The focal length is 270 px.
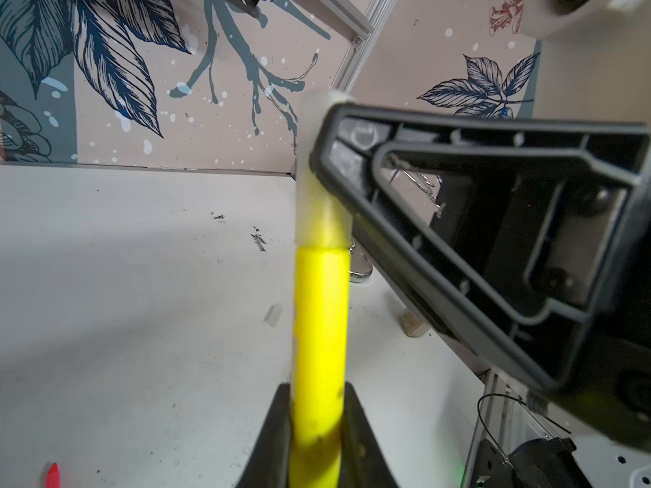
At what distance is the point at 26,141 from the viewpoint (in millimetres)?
405

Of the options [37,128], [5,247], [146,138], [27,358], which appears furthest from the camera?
[146,138]

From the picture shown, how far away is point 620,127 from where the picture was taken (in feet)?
0.21

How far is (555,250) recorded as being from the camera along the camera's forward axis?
0.07 metres

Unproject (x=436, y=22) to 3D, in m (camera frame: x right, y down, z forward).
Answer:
(0.246, -0.461, 0.613)

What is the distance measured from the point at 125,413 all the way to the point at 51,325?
121mm

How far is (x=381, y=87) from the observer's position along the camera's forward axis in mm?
711

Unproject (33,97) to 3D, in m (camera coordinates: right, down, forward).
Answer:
(-0.435, -0.204, 0.383)

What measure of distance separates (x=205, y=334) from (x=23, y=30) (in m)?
0.45

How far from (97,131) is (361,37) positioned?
625 mm

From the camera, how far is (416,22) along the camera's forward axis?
0.64 metres

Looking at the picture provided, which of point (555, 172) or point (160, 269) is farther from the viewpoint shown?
point (160, 269)

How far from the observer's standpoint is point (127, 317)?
0.32m

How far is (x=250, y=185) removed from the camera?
0.69 meters

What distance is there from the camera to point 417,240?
6.6cm

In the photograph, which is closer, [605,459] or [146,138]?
[605,459]

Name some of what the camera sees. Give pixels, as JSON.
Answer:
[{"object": "loose whitish cap", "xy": [272, 314]}, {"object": "yellow pen", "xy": [320, 321]}]

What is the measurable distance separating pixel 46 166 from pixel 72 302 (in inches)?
11.55
